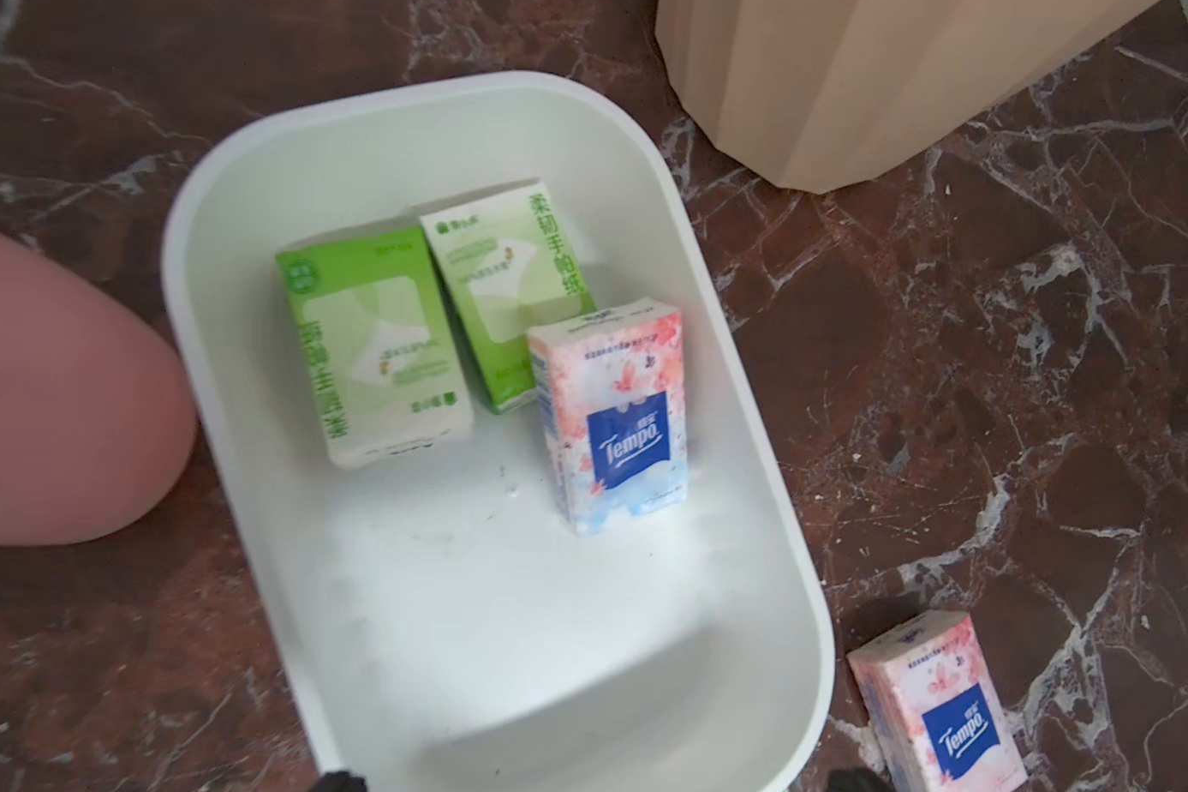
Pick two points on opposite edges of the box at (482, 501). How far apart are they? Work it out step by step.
True size ≈ 16.5 cm
Opposite edges: (256, 581), (756, 406)
Size in the image = √((756 − 256)² + (581 − 406)²) = 530 px
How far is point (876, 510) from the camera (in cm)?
28.9
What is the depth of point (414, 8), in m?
0.26
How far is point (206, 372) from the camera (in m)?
0.16
